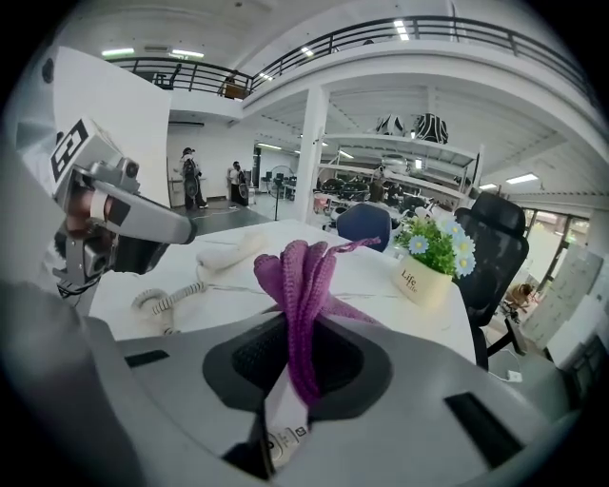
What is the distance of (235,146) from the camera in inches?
161.77

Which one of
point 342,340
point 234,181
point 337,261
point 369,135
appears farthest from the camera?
point 234,181

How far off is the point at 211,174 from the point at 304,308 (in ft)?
17.36

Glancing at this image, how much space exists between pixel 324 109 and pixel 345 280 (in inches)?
97.08

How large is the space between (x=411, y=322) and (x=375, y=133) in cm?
205.6

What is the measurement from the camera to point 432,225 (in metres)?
0.21

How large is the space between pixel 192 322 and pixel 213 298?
5.4 centimetres

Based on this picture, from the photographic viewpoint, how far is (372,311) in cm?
21.9

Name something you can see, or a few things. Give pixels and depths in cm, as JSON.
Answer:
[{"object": "purple knitted cloth", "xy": [301, 270], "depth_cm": 10.1}]

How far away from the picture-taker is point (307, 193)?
2.14 m

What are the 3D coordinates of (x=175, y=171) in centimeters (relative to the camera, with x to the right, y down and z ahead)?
(-357.0, -196.1, 301.9)

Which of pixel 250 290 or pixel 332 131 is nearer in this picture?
pixel 250 290

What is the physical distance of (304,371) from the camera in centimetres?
7.8

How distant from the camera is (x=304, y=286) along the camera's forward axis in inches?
3.78

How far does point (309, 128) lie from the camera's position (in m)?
1.74

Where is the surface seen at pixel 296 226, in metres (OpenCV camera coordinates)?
(-0.025, -0.061, 0.599)

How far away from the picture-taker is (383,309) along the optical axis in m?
0.22

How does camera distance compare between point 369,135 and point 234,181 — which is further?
point 234,181
